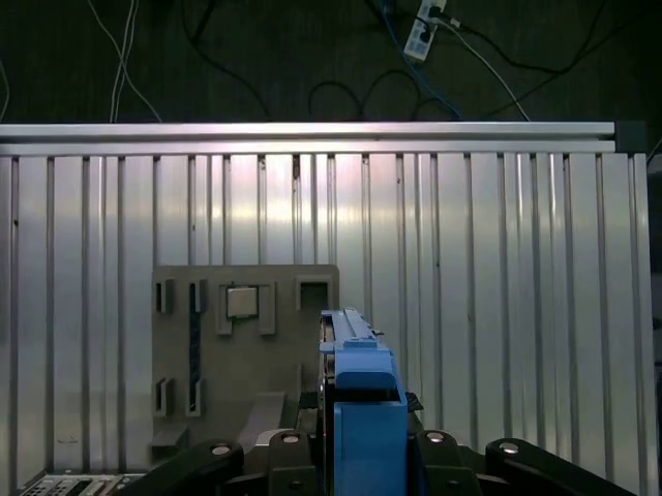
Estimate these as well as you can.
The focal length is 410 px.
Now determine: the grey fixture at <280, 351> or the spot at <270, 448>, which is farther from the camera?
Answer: grey fixture at <280, 351>
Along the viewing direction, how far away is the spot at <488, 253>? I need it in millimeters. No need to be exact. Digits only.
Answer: 478
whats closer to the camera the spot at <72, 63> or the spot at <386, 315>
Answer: spot at <386, 315>
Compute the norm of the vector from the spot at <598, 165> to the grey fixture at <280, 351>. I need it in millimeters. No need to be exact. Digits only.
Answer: 436
